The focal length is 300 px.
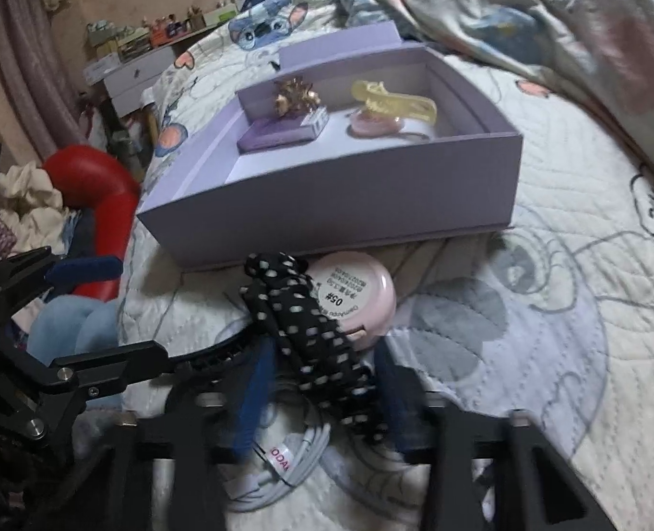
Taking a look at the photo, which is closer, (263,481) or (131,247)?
(263,481)

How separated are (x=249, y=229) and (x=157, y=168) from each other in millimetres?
240

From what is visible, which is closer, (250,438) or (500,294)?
(250,438)

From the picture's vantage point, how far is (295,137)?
0.863ft

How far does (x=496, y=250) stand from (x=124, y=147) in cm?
174.7

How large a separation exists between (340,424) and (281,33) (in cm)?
88.4

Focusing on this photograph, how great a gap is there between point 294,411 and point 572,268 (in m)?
0.173

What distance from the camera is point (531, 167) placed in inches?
6.86

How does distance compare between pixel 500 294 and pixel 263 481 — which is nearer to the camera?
pixel 263 481

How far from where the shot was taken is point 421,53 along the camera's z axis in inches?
9.44

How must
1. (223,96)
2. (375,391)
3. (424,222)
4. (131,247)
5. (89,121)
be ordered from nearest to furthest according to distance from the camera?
(375,391), (424,222), (131,247), (223,96), (89,121)

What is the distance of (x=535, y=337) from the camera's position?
11.8 centimetres

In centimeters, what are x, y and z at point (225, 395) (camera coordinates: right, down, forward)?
(-3.0, 3.8, 7.7)

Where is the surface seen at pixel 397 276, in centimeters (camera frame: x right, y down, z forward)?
(3.7, 0.6, 15.4)

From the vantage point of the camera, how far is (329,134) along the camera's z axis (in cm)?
26.1

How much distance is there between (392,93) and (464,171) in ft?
0.718

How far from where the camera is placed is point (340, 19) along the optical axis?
62.7cm

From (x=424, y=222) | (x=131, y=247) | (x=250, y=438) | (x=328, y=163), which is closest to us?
(x=250, y=438)

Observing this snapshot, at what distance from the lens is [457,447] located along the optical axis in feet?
0.185

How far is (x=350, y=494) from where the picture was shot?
97 mm

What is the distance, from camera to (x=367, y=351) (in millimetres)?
135

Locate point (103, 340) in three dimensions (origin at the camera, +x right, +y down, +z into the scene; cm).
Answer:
(-19.4, 6.6, 19.8)

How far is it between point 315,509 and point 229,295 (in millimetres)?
129
